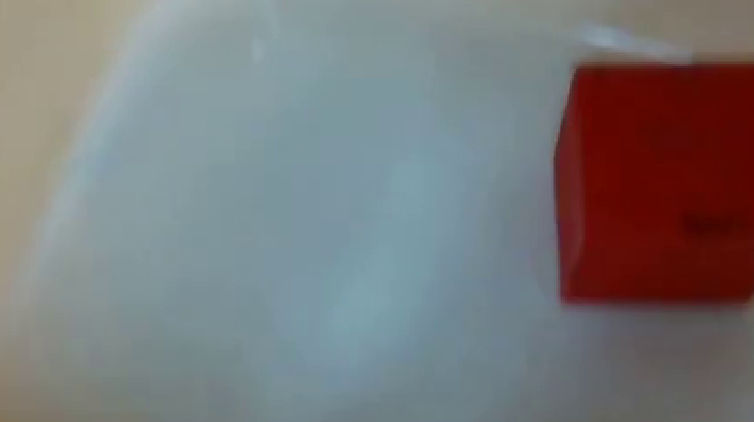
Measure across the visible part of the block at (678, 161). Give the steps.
Real span ≈ 6.0 cm
Edge pixels: (678, 64), (678, 303)
Apparent span = 303 - 64 = 239 px
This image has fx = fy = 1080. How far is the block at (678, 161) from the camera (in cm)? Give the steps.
Distance = focal length * real span / apparent span = 1080 * 6.0 / 239 = 27.1 cm
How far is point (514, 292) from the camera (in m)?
0.296
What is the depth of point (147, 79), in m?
0.329
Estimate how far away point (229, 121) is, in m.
0.322
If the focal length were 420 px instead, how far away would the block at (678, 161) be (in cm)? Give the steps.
Distance = focal length * real span / apparent span = 420 * 6.0 / 239 = 10.5 cm
